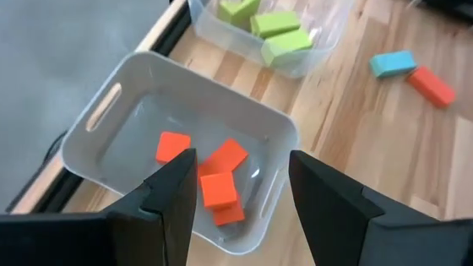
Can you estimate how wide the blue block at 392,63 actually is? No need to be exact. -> 3 cm
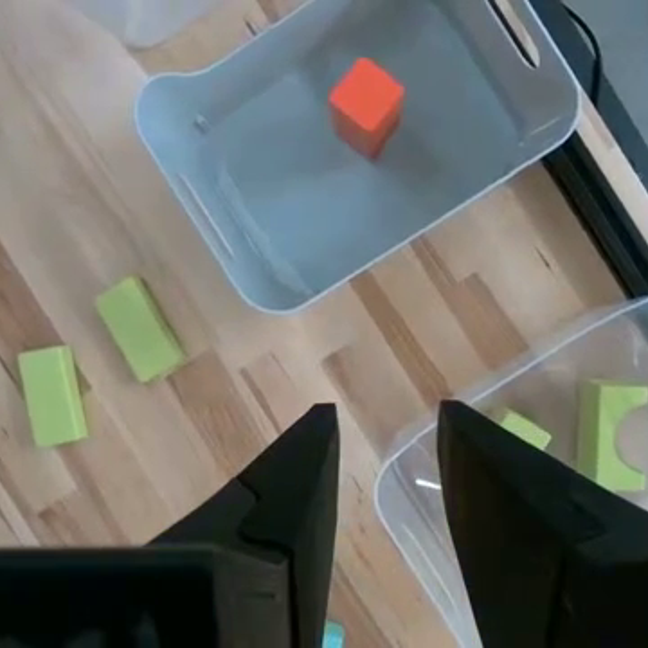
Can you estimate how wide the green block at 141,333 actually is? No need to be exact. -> 3 cm
